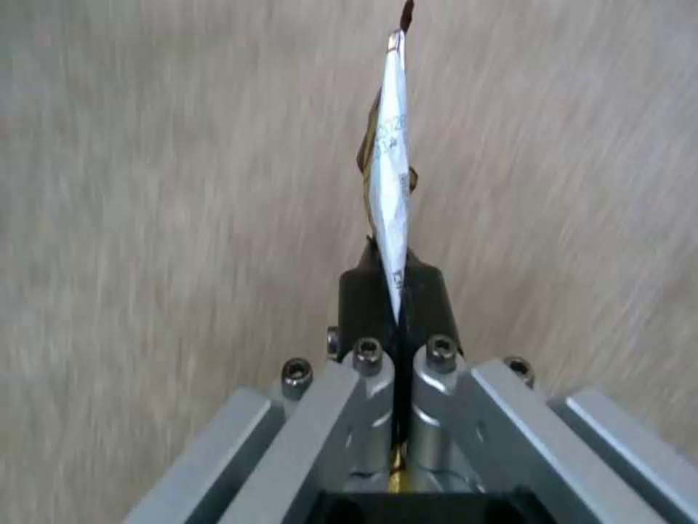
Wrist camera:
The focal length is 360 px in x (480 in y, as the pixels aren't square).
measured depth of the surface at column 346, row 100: 210 mm.
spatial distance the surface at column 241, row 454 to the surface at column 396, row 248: 65 mm.
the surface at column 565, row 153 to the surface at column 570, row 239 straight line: 43 mm.
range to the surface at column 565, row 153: 203 mm.
